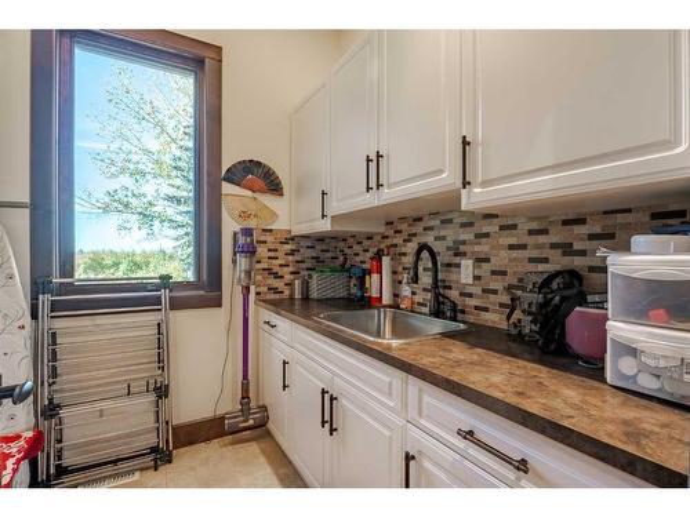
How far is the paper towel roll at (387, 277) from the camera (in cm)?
199.3
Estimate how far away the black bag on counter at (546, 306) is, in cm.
107.8
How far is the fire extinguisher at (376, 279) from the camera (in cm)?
203.9
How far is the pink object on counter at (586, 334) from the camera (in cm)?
90.2
